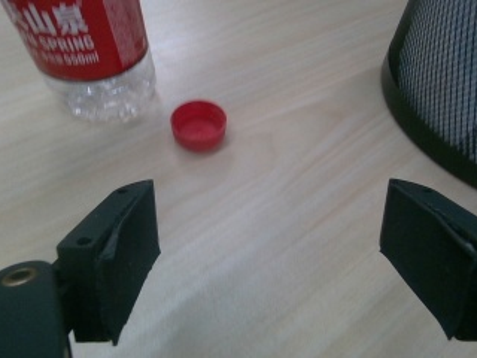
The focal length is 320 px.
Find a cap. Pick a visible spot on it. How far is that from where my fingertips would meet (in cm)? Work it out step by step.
Where the fingertips would meet: at (266, 200), depth: about 11.4 cm
Cap: at (197, 126), depth: about 20.1 cm
Ahead = object depth - fingertip depth = 20.1 - 11.4 = 8.7 cm
Right of the fingertips: about -3.5 cm
Down from the fingertips: about -4.0 cm
Distance = sqrt(ahead^2 + right^2 + down^2) = sqrt(8.7^2 + (-3.5)^2 + (-4.0)^2) = 10.2 cm
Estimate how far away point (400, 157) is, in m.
0.199
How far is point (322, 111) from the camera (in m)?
0.218
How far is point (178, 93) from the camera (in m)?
0.219
